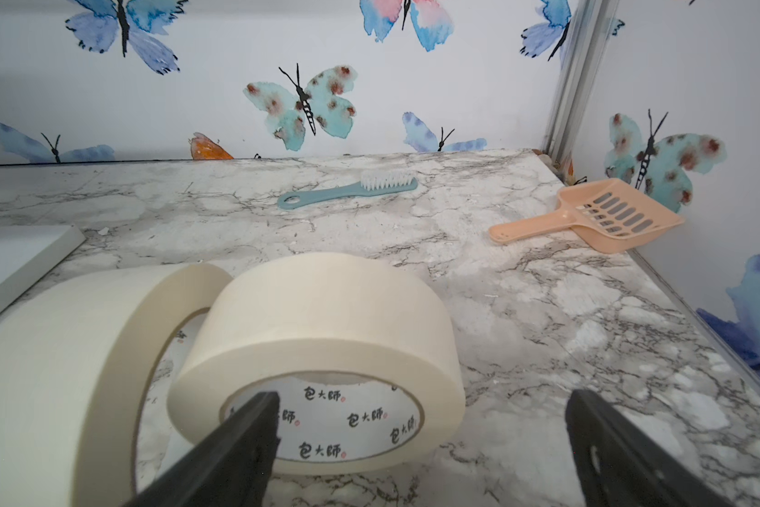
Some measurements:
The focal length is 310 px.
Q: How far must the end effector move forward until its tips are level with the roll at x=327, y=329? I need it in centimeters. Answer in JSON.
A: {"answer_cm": 0.6}
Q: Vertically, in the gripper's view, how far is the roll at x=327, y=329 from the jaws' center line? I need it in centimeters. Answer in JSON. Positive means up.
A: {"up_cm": 2.6}
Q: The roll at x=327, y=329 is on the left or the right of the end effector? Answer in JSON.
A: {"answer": "left"}
